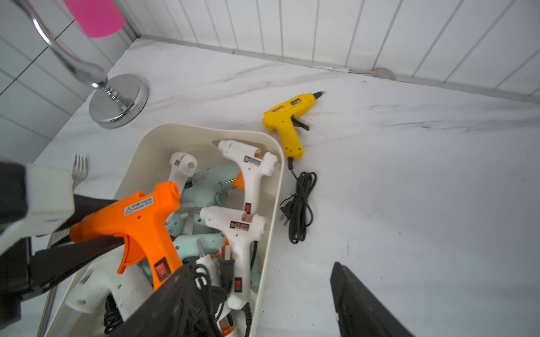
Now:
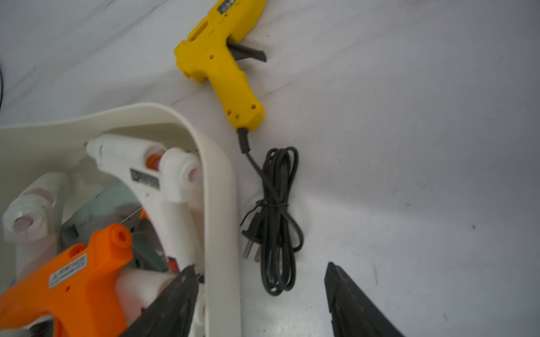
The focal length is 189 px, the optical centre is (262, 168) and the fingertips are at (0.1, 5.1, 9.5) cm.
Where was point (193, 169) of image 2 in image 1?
[276, 162]
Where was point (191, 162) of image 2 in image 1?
[276, 159]
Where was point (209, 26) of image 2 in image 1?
[284, 108]
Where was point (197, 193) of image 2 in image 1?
[273, 174]
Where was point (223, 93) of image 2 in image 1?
[285, 139]
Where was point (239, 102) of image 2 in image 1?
[293, 144]
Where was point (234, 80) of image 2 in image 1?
[292, 134]
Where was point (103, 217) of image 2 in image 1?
[211, 179]
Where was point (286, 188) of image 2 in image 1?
[307, 192]
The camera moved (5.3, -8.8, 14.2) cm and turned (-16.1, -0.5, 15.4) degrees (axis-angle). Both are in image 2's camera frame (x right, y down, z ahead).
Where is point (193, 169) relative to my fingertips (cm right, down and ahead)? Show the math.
In image 1: (276, 162)
Lens distortion: small
Without the rotation = (276, 162) rotated by (16.1, 0.5, -15.4) degrees = (269, 104)
Disparity in x = 269 - 193 = 76 px
Pixels from centre = 269 - 262 = 7 px
Depth = (focal length * move right - pixels from centre * move ahead) / disparity = (189 * 5.3 - 7 * 14.2) / 76 = (1001.7 - 99.4) / 76 = 902.3 / 76 = 11.9 cm
Right of the camera = (x - centre x) * depth / focal length = (193 - 262) * 11.9 / 189 = -4.3 cm
Down from the camera = (y - centre y) * depth / focal length = (169 - 168) * 11.9 / 189 = 0.1 cm
Offset = (right, down, depth) - fingertips = (-4.3, 0.1, 11.9) - (0.1, 5.1, 9.5) = (-4.4, -5.0, 2.4) cm
Would closing now pinch that exact spot? no
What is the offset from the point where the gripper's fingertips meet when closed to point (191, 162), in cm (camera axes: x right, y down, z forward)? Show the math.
In image 1: (276, 159)
Lens distortion: small
Without the rotation = (276, 159) rotated by (16.1, 0.5, -15.4) degrees = (268, 100)
Disparity in x = 268 - 191 = 77 px
Pixels from centre = 268 - 262 = 6 px
Depth = (focal length * move right - pixels from centre * move ahead) / disparity = (189 * 5.3 - 6 * 14.2) / 77 = (1001.7 - 85.2) / 77 = 916.5 / 77 = 11.9 cm
Right of the camera = (x - centre x) * depth / focal length = (191 - 262) * 11.9 / 189 = -4.5 cm
Down from the camera = (y - centre y) * depth / focal length = (162 - 168) * 11.9 / 189 = -0.4 cm
Offset = (right, down, depth) - fingertips = (-4.5, -0.4, 11.9) - (0.1, 5.1, 9.5) = (-4.6, -5.5, 2.4) cm
Would closing now pinch that exact spot? no
